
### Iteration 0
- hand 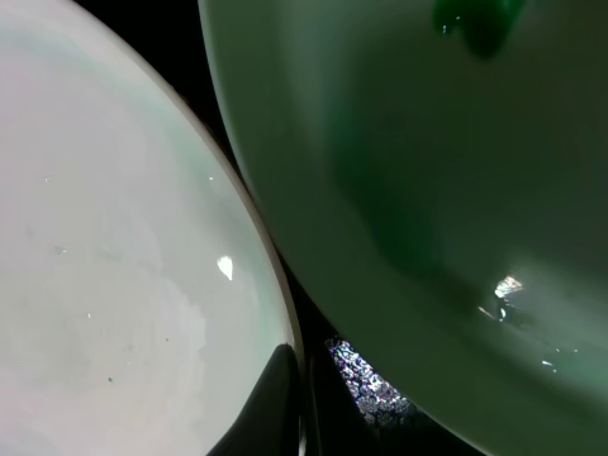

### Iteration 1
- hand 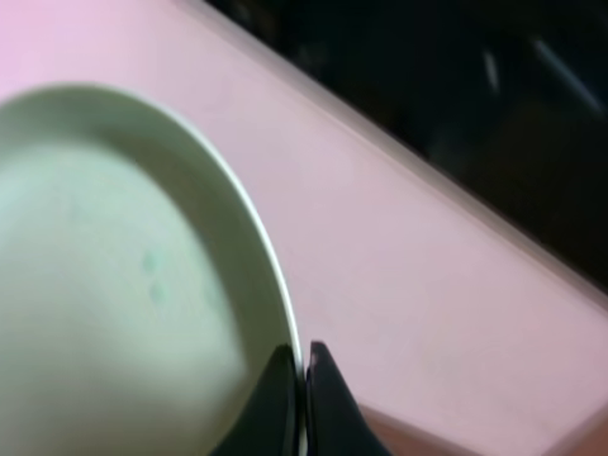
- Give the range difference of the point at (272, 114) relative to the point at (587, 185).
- Around -0.151m, I think.
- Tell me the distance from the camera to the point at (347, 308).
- That's 0.598m.
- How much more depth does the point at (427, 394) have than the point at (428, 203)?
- About 0.163m further away.
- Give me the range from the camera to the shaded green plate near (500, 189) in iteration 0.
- The depth is 0.079m.
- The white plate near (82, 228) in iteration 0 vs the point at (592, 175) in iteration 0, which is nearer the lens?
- That would be the point at (592, 175) in iteration 0.
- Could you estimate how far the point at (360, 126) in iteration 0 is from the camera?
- 0.080m.
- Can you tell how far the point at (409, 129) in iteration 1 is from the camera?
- 0.544m, roughly.
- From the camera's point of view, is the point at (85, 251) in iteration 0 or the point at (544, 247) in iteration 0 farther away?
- The point at (85, 251) in iteration 0 is more distant.
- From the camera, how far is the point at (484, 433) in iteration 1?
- It's roughly 0.778m from the lens.
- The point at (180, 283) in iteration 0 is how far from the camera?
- 0.104m from the camera.
